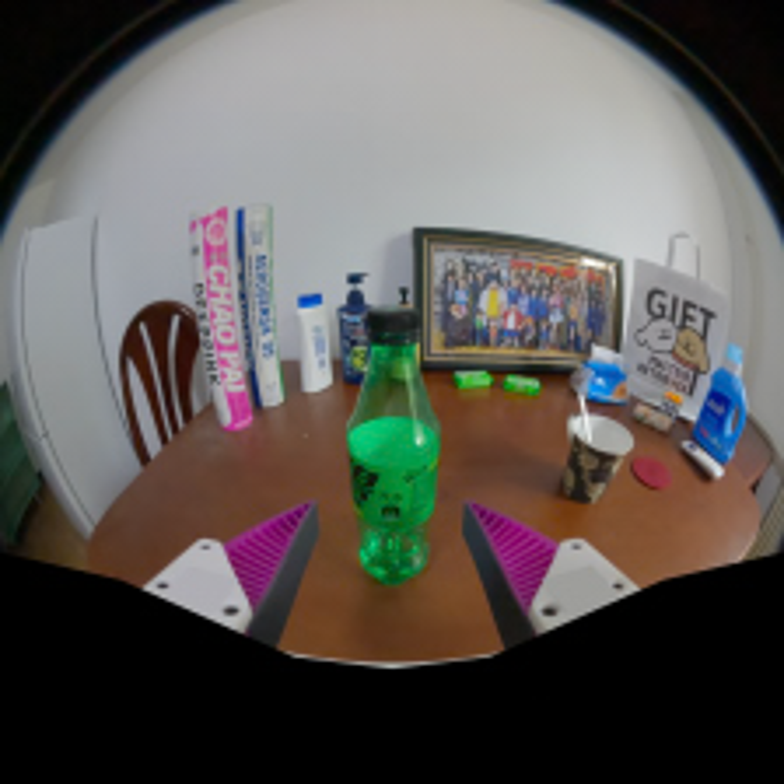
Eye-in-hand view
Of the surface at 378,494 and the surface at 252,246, the surface at 378,494 is lower.
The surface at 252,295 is 229 millimeters above the table.
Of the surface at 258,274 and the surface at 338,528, the surface at 338,528 is lower.
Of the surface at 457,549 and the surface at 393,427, the surface at 393,427 is higher.
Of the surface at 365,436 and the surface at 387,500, the surface at 387,500 is lower.
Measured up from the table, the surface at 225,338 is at 172 millimeters.
